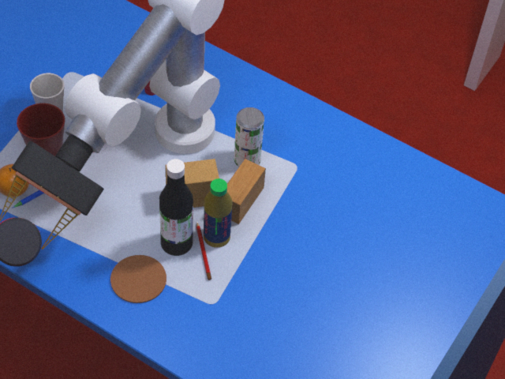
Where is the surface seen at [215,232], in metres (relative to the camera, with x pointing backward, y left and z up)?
(-1.966, 0.069, -0.079)

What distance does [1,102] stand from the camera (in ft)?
7.201

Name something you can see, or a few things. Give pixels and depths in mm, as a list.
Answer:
- block (245,188): 2013 mm
- can (19,242): 1863 mm

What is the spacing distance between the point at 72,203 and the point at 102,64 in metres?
0.482

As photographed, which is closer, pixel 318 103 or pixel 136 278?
pixel 136 278

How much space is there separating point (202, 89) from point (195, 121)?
4.13 inches

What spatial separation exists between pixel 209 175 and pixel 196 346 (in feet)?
1.070

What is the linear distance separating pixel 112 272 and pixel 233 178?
28.9 cm

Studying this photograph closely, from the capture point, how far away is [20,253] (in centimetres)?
186.3

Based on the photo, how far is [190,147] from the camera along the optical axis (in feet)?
6.947

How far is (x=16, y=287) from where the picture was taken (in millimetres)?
2813

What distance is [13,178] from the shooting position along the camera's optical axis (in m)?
2.010

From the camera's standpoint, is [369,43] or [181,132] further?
[369,43]

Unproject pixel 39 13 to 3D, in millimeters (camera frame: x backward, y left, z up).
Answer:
(-2353, 466, 385)

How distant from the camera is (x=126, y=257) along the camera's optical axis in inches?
77.86

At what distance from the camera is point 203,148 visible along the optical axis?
214.0cm

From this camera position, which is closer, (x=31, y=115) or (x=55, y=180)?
(x=55, y=180)

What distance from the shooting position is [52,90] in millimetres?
2170
